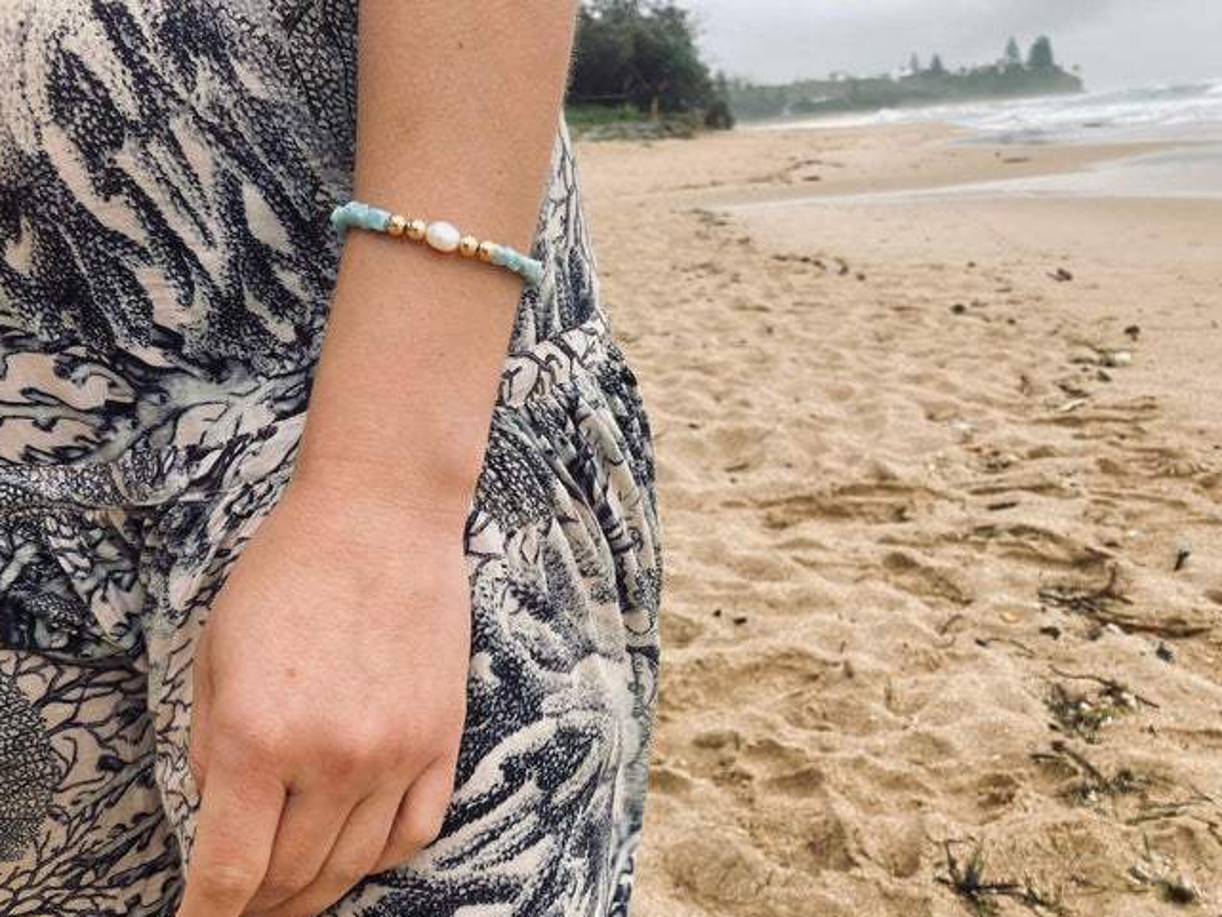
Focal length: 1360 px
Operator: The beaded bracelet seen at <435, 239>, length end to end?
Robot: approx. 6.3cm
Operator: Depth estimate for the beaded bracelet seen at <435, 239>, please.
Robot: approx. 39.1cm
